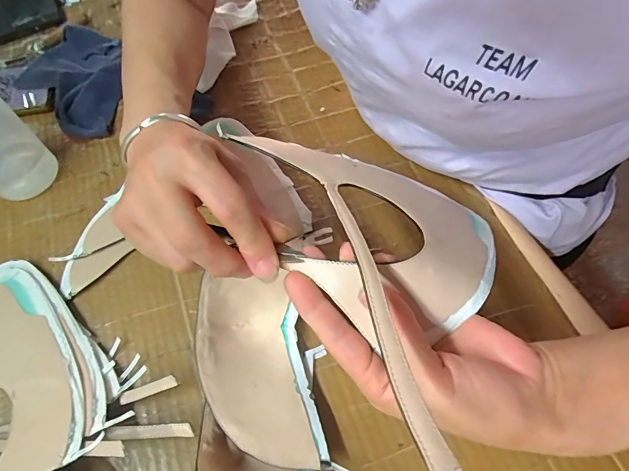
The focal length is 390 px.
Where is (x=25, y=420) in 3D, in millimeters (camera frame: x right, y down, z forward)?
(-195, 125, 228)

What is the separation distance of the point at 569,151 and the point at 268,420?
0.293 metres

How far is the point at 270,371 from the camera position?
0.872 ft

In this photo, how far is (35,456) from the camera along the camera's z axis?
21.2cm

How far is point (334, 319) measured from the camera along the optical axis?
20.6 centimetres

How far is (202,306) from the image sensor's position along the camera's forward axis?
258mm

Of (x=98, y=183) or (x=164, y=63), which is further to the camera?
(x=98, y=183)

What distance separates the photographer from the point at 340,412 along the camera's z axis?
10.70 inches

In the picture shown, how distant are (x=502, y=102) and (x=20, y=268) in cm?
37.1

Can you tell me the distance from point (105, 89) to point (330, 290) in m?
0.360

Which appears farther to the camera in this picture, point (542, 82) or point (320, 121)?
point (320, 121)

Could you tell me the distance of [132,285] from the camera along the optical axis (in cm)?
31.4

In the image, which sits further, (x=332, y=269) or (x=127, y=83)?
(x=127, y=83)

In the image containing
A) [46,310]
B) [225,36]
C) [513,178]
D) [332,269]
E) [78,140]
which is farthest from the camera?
[225,36]

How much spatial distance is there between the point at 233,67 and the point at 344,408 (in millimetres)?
384

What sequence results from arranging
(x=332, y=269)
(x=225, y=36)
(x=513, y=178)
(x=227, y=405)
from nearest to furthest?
(x=332, y=269) < (x=227, y=405) < (x=513, y=178) < (x=225, y=36)

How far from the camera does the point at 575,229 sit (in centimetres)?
37.7

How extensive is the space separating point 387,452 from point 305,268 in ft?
0.496

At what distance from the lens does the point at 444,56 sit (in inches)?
8.98

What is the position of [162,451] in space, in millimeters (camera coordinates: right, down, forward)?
(-108, 153, 248)

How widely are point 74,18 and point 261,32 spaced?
0.818 feet

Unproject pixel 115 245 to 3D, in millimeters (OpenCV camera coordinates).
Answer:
(-177, 10, 324)

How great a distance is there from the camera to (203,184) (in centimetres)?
19.0
